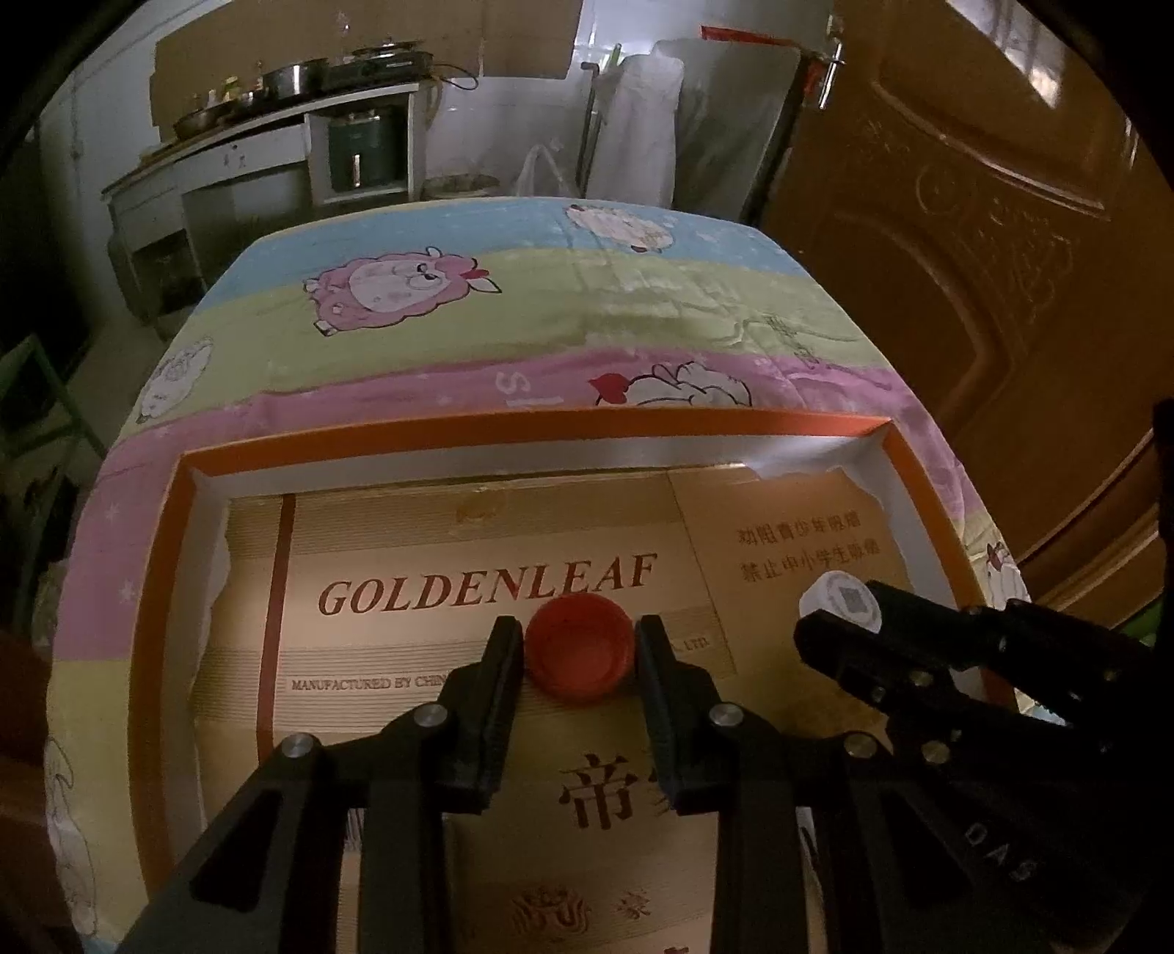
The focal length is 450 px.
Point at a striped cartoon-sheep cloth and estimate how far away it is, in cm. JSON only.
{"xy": [514, 309], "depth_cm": 22.9}
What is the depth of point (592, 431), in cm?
15.1
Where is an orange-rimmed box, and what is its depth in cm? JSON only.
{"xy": [529, 434], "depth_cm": 14.6}
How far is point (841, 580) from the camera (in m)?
0.13
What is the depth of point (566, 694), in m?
0.12
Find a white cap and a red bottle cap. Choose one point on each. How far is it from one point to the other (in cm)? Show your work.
White cap: at (837, 599), depth ≈ 12.9 cm
Red bottle cap: at (578, 646), depth ≈ 11.8 cm
Offset across the image ≈ 8.5 cm
Depth offset = 12.9 − 11.8 = 1.1 cm
Straight-line distance = √(offset across the image² + depth offset²) = √(8.5² + 1.1²) = 8.6 cm
